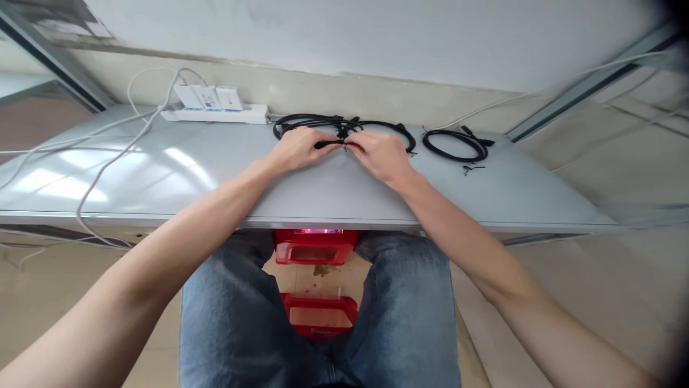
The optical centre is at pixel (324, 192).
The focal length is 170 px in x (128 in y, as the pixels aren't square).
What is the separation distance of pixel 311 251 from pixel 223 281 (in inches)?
23.79

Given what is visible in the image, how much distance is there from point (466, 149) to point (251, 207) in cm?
53.0

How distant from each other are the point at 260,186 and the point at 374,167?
7.18 inches

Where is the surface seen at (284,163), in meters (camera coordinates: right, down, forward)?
(-0.063, -0.062, 0.271)

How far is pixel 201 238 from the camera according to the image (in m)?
0.199

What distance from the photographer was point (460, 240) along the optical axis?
24.3cm

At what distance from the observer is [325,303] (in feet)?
2.211

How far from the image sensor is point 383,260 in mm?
382

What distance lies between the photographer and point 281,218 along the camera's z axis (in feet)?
0.910

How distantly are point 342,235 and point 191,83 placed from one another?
62.8 centimetres

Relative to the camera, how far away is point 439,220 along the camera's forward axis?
25.6cm

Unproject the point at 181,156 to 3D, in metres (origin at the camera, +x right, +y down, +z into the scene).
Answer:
(-0.531, -0.181, 0.632)

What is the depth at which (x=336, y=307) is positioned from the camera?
26.74 inches

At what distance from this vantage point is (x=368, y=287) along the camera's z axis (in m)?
0.412

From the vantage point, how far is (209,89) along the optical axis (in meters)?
0.361

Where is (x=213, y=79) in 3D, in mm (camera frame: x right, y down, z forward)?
(-260, -352, 398)
